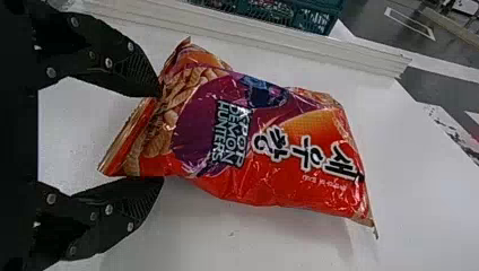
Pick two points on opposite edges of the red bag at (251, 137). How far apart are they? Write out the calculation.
True size ≈ 10.6 cm
Edge pixels: (237, 201), (265, 80)
Size in pixels = √((265 - 237)² + (201 - 80)²) = 124 px
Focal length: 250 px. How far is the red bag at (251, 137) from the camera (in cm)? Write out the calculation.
Depth = focal length × true size / size in pixels = 250 × 10.6 / 124 = 21.4 cm
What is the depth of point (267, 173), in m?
0.195
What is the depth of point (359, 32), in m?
3.509
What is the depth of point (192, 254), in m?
0.169
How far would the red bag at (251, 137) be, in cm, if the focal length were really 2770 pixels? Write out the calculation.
Depth = focal length × true size / size in pixels = 2770 × 10.6 / 124 = 236.8 cm
